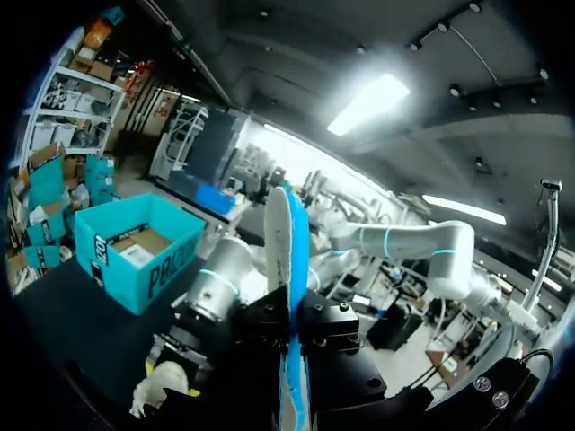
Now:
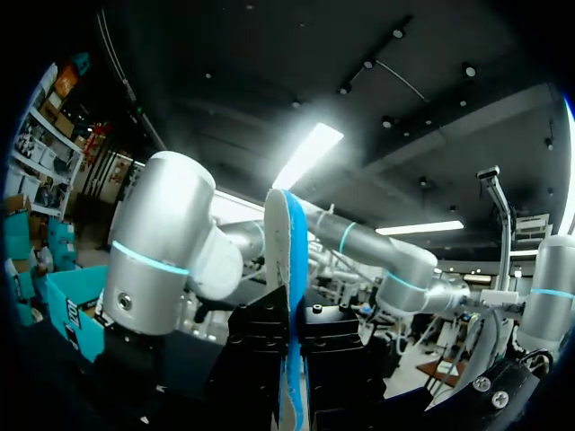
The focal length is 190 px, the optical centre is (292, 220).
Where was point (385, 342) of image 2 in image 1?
[404, 314]
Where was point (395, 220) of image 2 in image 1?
[443, 192]
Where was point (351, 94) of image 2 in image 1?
[421, 52]
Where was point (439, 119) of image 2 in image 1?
[508, 106]
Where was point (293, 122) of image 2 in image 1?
[356, 68]
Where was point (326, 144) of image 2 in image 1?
[389, 96]
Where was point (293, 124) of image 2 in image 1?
[356, 69]
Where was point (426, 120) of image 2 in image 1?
[494, 102]
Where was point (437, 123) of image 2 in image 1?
[505, 109]
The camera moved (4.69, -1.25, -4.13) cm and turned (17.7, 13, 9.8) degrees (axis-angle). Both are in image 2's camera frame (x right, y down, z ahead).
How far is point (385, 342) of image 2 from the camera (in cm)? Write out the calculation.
In image 1: (404, 314)
Lens distortion: too large to triangulate
Estimated depth ≈ 154.6 cm
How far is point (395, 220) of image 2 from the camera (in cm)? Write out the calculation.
In image 1: (443, 192)
Lens distortion: too large to triangulate
Estimated depth ≈ 402.9 cm
